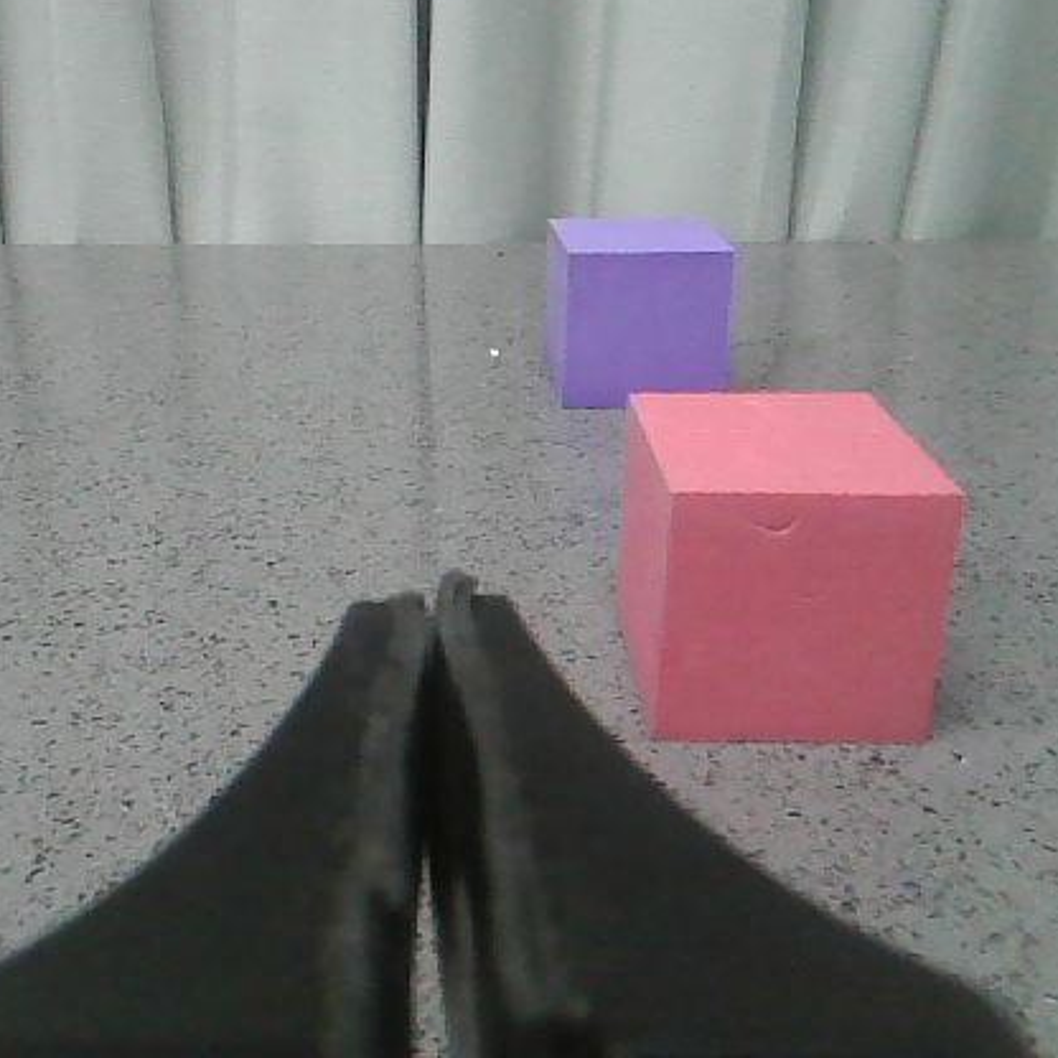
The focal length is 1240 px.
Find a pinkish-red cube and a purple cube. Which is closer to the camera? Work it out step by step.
Pinkish-red cube: pixel (789, 522), depth ≈ 25.6 cm
Purple cube: pixel (642, 288), depth ≈ 45.0 cm
Comparison: 25.6 < 45.0
Answer: pinkish-red cube
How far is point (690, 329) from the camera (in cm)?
45.6
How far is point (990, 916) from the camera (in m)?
0.226
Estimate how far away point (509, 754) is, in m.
0.087
